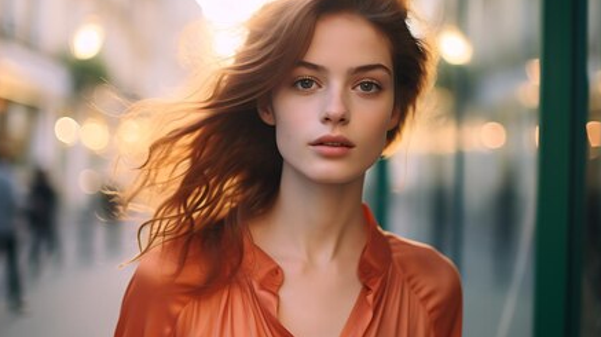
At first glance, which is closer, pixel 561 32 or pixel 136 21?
pixel 561 32

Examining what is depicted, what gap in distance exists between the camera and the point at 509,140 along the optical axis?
279 centimetres

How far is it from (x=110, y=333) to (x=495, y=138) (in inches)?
131

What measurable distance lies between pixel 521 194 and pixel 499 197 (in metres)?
0.27

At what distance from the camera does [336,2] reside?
1165mm

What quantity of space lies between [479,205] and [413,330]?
198 centimetres

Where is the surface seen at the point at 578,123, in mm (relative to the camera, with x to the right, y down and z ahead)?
(705, -115, 1657)

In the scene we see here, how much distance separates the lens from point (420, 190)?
4.48 m

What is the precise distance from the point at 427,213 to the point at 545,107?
2.61m

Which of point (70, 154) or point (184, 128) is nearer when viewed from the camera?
point (184, 128)

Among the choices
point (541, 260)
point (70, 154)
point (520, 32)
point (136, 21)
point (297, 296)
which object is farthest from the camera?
point (136, 21)

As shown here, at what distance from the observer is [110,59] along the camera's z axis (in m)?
24.0

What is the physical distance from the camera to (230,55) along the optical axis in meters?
1.28

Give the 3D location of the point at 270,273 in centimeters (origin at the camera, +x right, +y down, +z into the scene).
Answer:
(-6, 19, 121)

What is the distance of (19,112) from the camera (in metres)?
16.3

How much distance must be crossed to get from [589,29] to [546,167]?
40 centimetres

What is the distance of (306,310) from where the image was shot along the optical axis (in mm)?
1184

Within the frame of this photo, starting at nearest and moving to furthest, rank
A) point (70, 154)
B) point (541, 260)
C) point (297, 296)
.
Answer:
point (297, 296) < point (541, 260) < point (70, 154)

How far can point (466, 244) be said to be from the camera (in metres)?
3.26

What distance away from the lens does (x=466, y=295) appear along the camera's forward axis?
3.05 metres

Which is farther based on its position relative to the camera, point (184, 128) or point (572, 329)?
point (572, 329)

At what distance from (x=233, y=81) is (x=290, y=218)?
285mm

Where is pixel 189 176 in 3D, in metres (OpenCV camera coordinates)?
(-0.23, 0.02, 1.34)
